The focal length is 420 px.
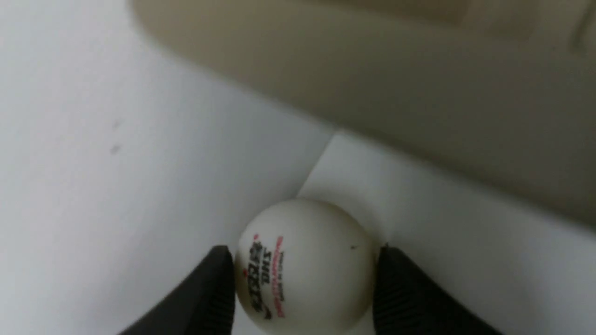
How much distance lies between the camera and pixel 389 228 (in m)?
0.135

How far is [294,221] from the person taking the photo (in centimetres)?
10.9

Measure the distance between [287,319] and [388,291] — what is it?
1.01 inches

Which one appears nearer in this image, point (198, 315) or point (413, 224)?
point (198, 315)

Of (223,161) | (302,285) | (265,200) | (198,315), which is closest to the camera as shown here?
(198,315)

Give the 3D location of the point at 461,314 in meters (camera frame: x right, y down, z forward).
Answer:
(0.031, 0.027, 0.081)

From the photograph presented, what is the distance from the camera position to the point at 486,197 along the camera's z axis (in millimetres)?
126

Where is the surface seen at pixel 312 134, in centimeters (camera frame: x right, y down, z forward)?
(0.5, -1.4, 15.5)

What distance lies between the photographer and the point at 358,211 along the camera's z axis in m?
0.142

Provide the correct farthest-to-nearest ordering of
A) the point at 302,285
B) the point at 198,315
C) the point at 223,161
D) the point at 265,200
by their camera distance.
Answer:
1. the point at 265,200
2. the point at 223,161
3. the point at 302,285
4. the point at 198,315

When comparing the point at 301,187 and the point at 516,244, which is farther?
the point at 301,187

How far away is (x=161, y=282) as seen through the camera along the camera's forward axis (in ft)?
0.436

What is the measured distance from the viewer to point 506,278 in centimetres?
11.6

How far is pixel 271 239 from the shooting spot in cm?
10.7

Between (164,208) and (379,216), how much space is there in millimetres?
68

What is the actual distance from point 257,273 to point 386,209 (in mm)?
53

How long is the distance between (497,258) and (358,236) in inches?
1.62

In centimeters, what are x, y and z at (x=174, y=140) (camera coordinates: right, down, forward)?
(-3.4, -0.9, 11.7)

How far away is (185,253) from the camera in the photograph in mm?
135

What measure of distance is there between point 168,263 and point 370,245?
0.063 meters

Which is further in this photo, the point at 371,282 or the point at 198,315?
the point at 371,282

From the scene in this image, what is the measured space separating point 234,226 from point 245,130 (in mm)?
36

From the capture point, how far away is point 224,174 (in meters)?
0.133
